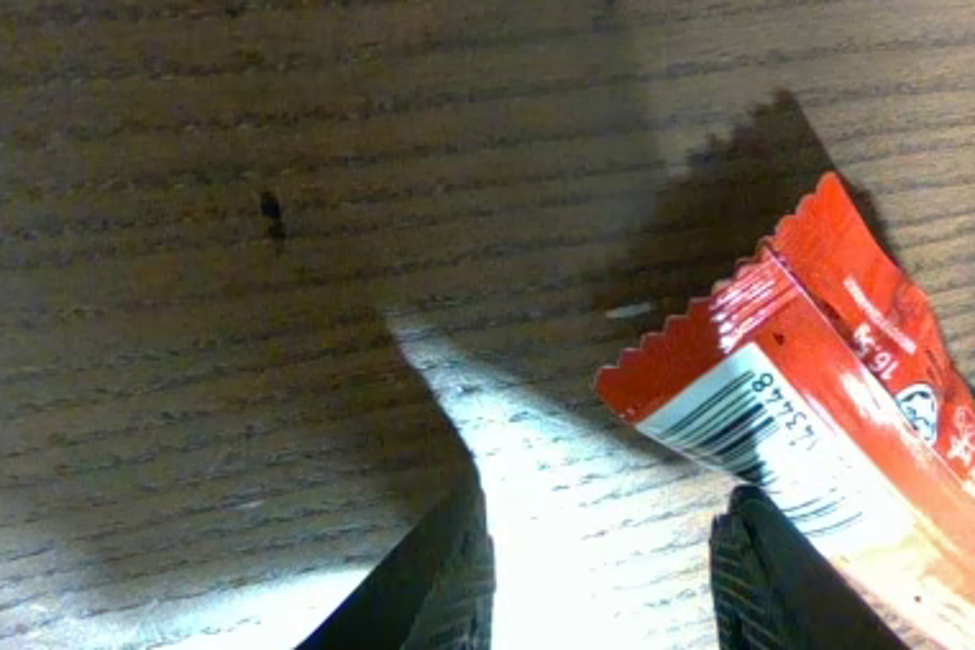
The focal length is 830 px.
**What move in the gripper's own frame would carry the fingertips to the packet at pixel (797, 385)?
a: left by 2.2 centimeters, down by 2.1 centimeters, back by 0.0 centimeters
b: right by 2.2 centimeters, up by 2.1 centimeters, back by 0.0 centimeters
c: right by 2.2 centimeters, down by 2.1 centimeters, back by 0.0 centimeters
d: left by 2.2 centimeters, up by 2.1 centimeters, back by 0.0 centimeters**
b

